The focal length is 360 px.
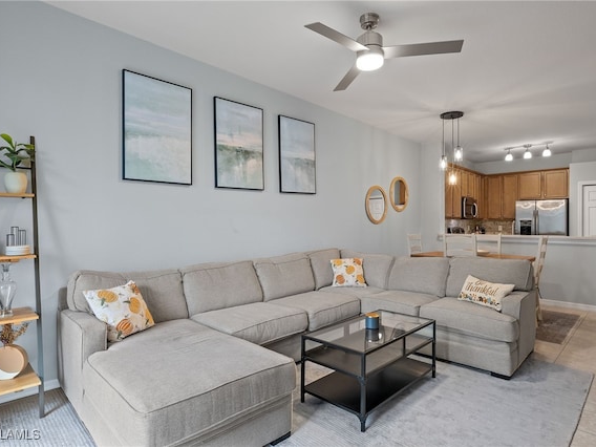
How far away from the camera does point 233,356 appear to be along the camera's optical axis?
198 centimetres

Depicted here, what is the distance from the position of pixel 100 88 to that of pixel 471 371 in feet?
12.1

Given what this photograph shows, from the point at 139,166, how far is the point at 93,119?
0.46 metres

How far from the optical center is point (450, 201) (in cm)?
656

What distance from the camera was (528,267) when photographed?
3220 millimetres

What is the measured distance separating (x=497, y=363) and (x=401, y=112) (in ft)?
10.8

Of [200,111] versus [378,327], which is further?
[200,111]

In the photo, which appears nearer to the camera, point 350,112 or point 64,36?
point 64,36

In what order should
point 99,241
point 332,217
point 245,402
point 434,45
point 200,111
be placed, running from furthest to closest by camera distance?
1. point 332,217
2. point 200,111
3. point 99,241
4. point 434,45
5. point 245,402

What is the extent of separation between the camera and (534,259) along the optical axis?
4378mm

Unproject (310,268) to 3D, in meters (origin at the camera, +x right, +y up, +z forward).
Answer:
(0.14, -0.50, 3.98)

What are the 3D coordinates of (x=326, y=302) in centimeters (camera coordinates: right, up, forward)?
(27, -73, 331)

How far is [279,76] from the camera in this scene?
3.68m

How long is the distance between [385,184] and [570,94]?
2.56 m

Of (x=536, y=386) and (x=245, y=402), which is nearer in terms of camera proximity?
(x=245, y=402)

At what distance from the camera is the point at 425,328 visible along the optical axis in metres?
3.15

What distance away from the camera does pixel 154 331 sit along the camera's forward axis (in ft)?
8.03

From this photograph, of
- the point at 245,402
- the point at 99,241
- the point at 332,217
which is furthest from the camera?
the point at 332,217

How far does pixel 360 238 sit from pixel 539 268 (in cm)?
225

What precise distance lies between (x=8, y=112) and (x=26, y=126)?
0.39ft

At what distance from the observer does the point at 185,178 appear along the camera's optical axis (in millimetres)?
3250

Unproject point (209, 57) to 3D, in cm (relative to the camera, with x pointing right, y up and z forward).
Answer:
(-81, 152, 329)

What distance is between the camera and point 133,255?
2958 millimetres
